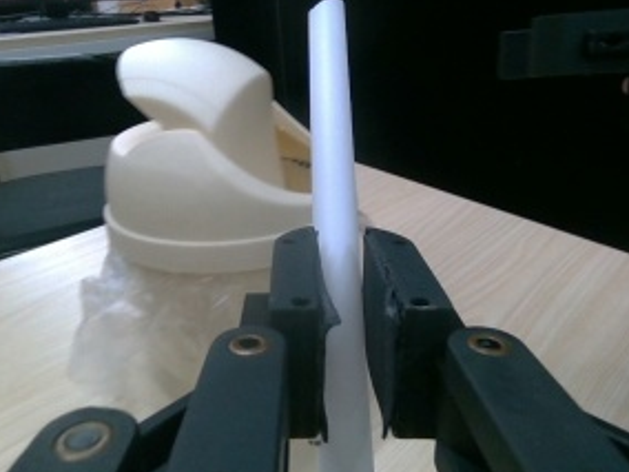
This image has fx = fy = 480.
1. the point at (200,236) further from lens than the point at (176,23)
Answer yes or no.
No.
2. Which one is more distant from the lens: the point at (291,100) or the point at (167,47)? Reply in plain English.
Of the point at (291,100) and the point at (167,47), the camera is farther from the point at (291,100).
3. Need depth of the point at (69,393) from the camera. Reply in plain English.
The range from the camera to the point at (69,393) is 0.307 m.
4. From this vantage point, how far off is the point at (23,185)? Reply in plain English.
The point at (23,185) appears at a camera distance of 1.171 m.
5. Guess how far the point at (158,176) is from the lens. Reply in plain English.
From the viewpoint of this photo, the point at (158,176) is 0.196 m away.
